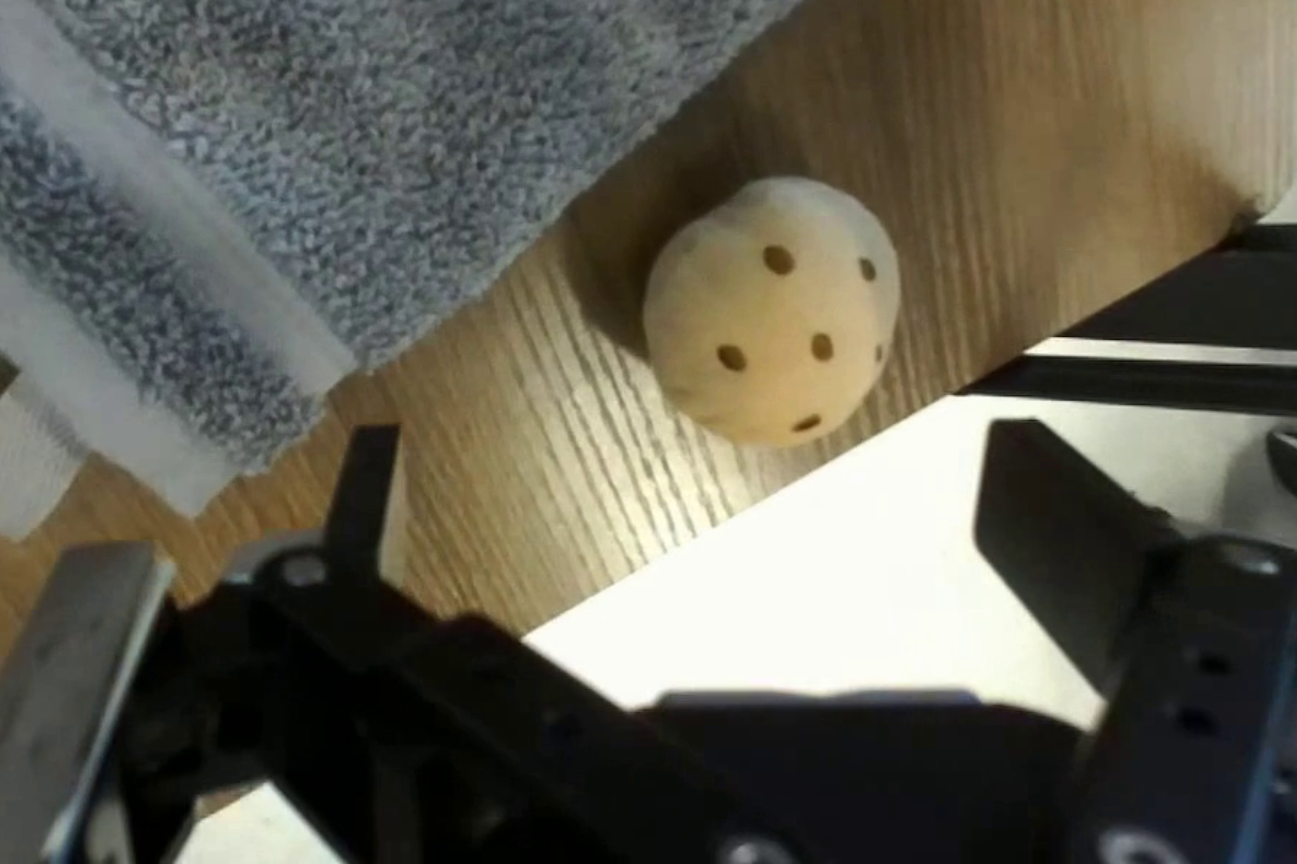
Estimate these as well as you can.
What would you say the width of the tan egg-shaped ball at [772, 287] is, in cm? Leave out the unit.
4.9
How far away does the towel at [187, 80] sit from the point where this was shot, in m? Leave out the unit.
0.154
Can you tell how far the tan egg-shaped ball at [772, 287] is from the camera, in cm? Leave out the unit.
19.0
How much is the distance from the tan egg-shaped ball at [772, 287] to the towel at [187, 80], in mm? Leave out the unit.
104
